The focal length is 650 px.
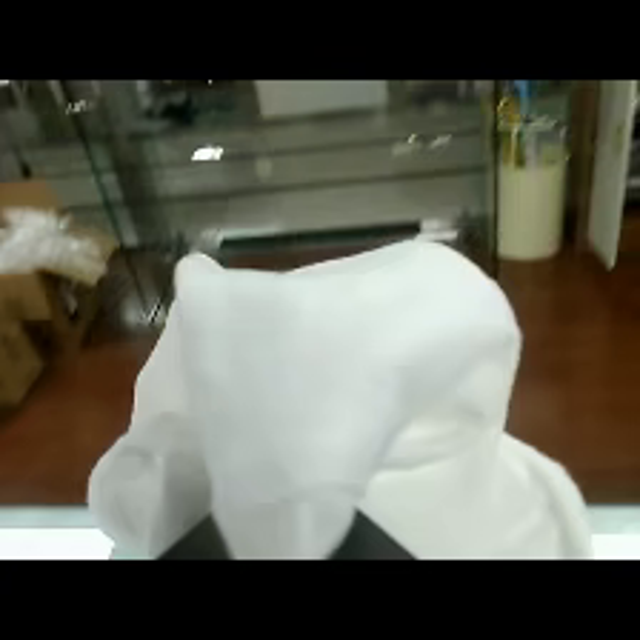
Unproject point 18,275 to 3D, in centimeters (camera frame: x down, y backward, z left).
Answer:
(-27.2, -222.6, 88.1)

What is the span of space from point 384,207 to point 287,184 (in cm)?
37.8

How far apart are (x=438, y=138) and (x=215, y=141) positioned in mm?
809

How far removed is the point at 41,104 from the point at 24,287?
696 millimetres

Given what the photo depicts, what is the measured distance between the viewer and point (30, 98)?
2385 mm

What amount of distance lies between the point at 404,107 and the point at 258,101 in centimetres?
51.2

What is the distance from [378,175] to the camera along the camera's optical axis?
2.41m

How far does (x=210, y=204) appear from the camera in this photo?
258.3 centimetres

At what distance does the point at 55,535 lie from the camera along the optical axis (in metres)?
0.81

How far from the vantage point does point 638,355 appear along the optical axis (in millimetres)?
1894

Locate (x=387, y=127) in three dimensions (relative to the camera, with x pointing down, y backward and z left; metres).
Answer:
(-0.806, -2.311, -0.385)

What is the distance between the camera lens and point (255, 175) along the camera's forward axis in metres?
2.49

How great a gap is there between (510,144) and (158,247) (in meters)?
1.40

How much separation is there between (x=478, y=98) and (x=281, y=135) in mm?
690

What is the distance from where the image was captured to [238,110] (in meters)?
2.37

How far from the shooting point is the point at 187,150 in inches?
97.56

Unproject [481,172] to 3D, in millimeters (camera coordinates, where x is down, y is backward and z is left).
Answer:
(-651, -2334, -725)

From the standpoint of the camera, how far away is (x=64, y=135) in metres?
2.45
